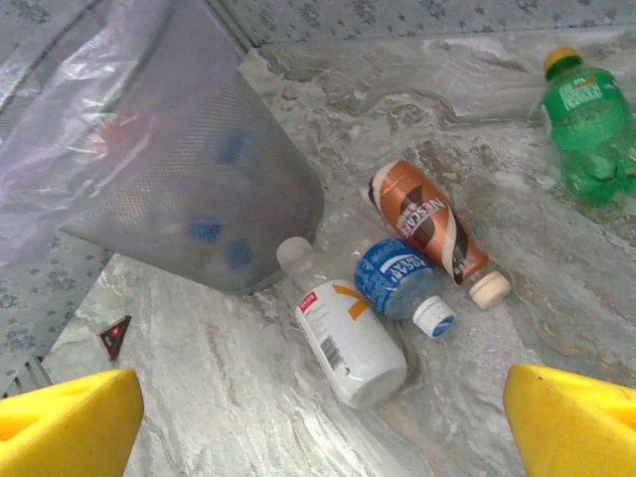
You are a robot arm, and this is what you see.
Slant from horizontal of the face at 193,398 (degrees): 0
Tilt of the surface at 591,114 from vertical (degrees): 83
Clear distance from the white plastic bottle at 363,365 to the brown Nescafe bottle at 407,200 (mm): 66
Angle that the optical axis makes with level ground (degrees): 49
